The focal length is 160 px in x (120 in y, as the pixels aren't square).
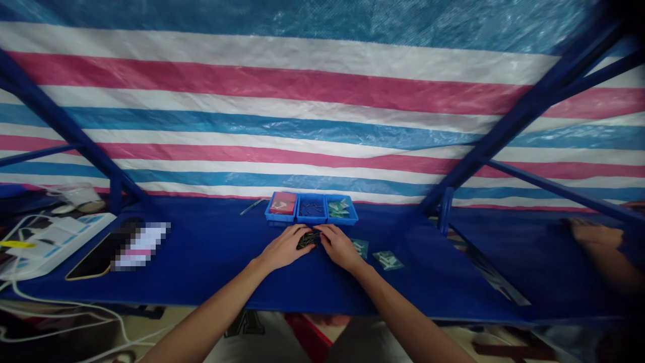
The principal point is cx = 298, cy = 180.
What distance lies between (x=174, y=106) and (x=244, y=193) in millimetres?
411

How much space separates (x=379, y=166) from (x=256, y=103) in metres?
0.458

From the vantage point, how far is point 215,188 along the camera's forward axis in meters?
0.615

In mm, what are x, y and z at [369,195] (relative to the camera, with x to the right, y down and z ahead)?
(274, 75, 610)

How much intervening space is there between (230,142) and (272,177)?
0.211 metres

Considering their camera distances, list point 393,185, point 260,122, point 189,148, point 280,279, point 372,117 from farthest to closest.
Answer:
point 393,185 > point 189,148 > point 260,122 > point 372,117 > point 280,279

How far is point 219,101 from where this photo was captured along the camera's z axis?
420 millimetres

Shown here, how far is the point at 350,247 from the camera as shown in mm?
400

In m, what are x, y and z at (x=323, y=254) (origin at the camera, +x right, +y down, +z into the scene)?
(0.067, 0.262, 0.423)

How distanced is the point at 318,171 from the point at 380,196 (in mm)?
272

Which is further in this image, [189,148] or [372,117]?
[189,148]

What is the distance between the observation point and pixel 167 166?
0.562m

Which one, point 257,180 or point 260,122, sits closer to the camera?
point 260,122

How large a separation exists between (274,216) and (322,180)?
0.244 metres

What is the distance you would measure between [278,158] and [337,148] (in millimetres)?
209

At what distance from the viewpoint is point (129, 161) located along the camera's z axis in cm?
54.6

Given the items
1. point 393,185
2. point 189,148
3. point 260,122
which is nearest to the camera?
point 260,122

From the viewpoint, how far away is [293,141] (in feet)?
1.621

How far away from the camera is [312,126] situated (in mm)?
449

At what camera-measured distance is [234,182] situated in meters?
0.612

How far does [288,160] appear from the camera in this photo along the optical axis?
0.564 m

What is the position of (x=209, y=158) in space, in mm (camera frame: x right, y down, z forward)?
(-312, -105, 550)
